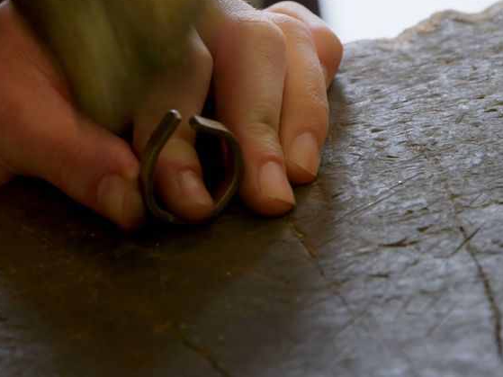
The width of the curved metal piece is 2.3 cm.
